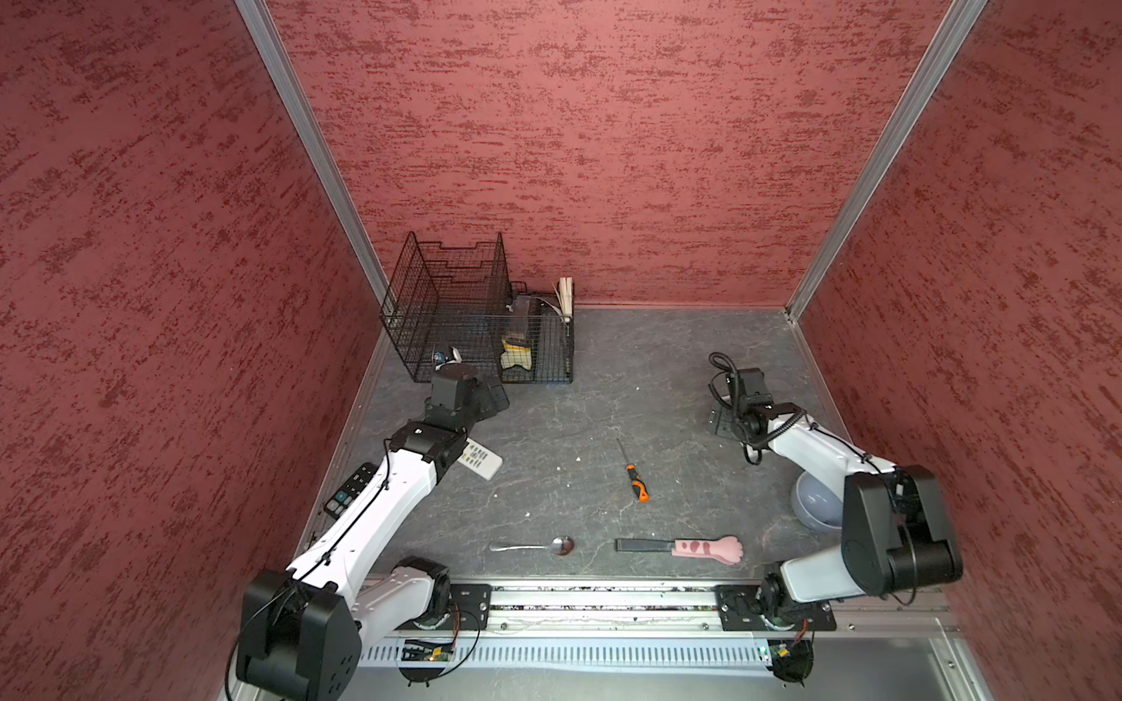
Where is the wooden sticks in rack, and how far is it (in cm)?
(565, 289), 98.9 cm
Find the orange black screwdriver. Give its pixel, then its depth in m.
(640, 489), 0.869 m
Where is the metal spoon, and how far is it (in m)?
(564, 545), 0.798 m
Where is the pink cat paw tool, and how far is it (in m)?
(729, 549), 0.794 m
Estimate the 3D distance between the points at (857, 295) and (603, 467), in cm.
73.6
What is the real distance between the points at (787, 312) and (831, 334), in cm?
16.7
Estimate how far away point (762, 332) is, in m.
1.20
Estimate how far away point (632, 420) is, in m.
1.01
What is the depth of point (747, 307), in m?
1.27
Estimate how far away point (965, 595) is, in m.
0.73
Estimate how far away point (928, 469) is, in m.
0.47
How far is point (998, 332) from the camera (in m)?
0.68
